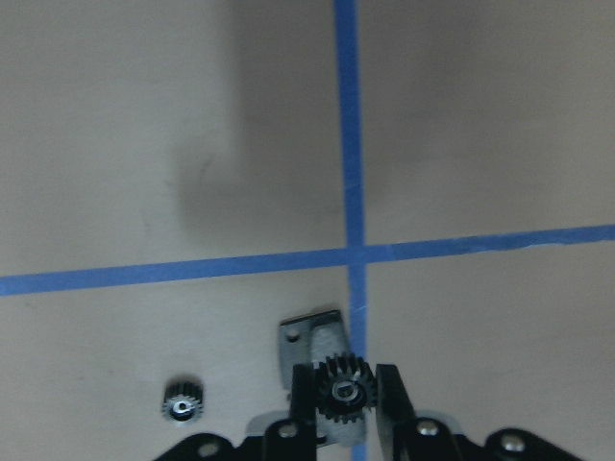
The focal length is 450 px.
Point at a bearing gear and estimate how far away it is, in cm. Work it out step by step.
Pixel: (344, 378)
Endpoints: (317, 388), (376, 388)
Span in the image = 376 - 317 = 59 px
Actual span ≈ 1.9 cm
Distance = focal length × actual span / span in the image = 450 × 1.9 / 59 = 14.5 cm
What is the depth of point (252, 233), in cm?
21.2
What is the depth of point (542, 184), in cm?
23.0
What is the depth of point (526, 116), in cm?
21.6
